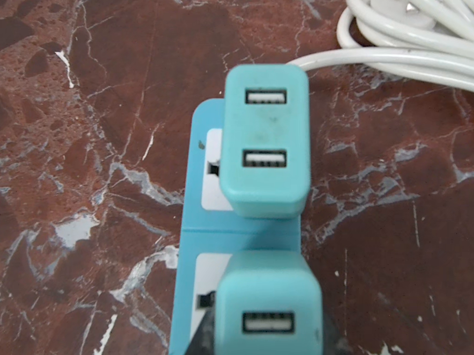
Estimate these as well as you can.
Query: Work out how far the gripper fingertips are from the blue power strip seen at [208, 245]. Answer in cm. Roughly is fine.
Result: 3 cm.
